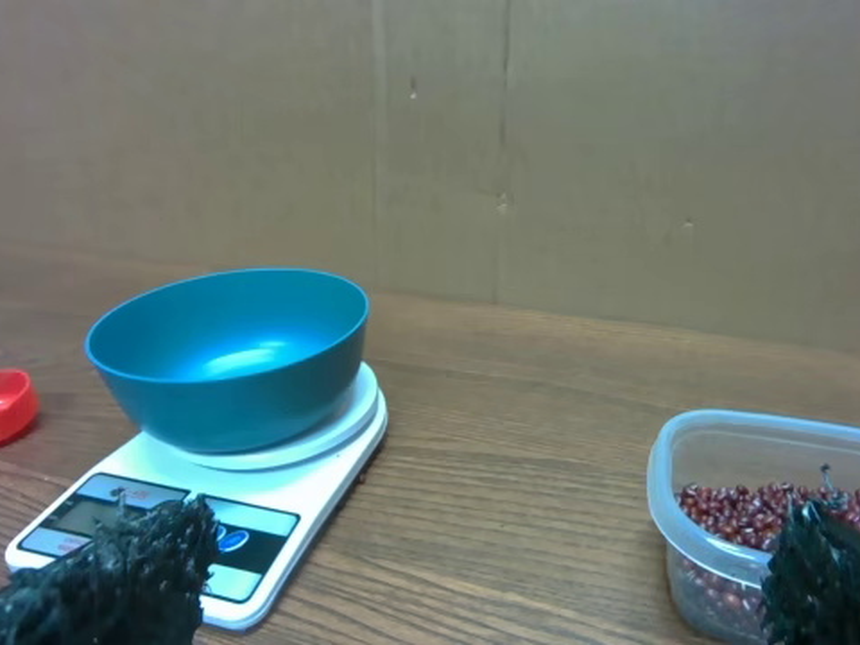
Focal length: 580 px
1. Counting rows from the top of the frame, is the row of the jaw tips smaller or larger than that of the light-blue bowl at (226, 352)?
The row number is larger for the jaw tips.
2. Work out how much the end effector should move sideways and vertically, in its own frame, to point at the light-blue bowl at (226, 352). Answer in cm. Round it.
It's 21 cm left and 13 cm down.
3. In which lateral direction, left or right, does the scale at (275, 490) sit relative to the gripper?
That's left.
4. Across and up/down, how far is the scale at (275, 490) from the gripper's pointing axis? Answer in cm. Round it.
Go 13 cm left and 16 cm down.
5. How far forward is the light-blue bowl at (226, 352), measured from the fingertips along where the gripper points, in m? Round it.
0.31 m forward.
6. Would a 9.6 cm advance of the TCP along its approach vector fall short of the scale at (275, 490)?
yes
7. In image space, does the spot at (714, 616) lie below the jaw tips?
Yes.
